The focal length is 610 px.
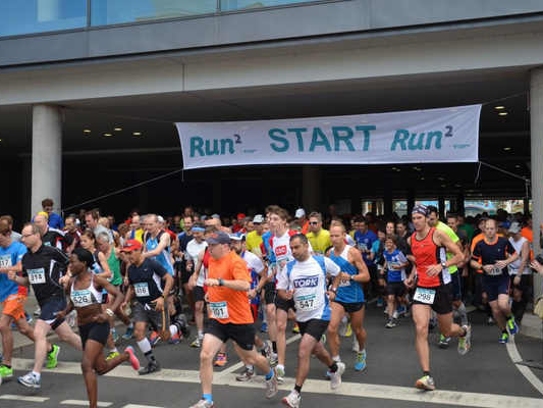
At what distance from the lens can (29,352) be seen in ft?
29.9

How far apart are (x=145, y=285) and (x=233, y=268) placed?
7.96 feet

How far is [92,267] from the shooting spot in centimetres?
672

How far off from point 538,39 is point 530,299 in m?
5.33

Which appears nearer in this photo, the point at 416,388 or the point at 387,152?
the point at 416,388

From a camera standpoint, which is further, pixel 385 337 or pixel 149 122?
pixel 149 122

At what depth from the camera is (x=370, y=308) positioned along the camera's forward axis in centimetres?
1353

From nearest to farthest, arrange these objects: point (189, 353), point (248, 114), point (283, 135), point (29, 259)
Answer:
point (29, 259)
point (189, 353)
point (283, 135)
point (248, 114)

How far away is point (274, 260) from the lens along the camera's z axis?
30.2 ft

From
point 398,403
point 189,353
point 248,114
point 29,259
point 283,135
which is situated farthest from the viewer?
point 248,114

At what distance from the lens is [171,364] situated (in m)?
8.19

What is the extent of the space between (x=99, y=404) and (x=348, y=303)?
330 centimetres

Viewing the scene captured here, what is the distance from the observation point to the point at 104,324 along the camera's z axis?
626 centimetres

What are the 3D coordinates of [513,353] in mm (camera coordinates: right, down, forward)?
(3489, 2148, 8767)

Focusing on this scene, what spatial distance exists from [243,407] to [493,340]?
5.29m

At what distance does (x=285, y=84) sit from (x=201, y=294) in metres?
5.55

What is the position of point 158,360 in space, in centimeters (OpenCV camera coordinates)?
(-158, 219, 847)

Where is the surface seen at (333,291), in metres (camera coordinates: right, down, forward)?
(0.70, 0.98, 6.83)

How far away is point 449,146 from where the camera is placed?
1209cm

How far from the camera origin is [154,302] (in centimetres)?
817

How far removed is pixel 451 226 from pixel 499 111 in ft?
21.3

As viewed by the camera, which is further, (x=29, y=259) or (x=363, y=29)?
(x=363, y=29)

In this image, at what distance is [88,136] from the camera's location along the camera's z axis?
2252 cm
